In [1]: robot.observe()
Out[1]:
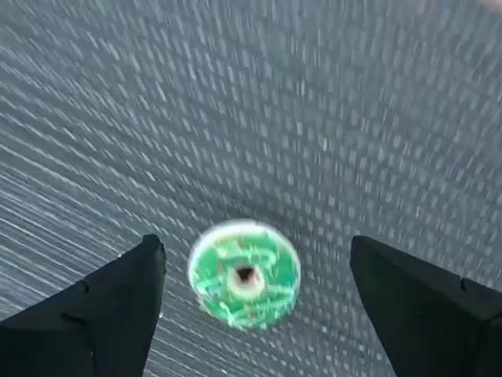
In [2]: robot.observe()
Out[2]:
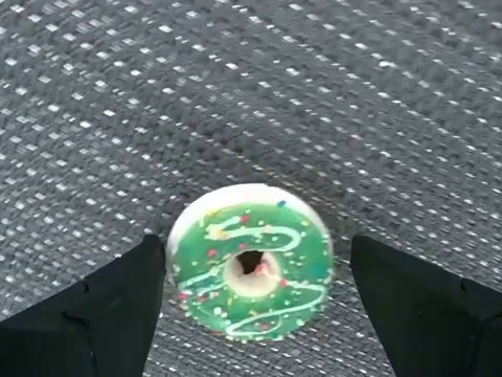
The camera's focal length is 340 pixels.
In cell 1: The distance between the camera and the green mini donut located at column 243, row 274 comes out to 0.149 metres.
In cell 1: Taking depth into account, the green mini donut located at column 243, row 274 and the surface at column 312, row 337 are 0.055 metres apart.
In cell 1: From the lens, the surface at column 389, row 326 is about 0.088 metres away.
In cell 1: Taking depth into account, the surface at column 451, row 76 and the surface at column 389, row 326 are 0.106 metres apart.
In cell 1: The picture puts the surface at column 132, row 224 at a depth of 0.161 metres.
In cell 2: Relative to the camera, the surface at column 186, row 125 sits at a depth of 0.100 metres.
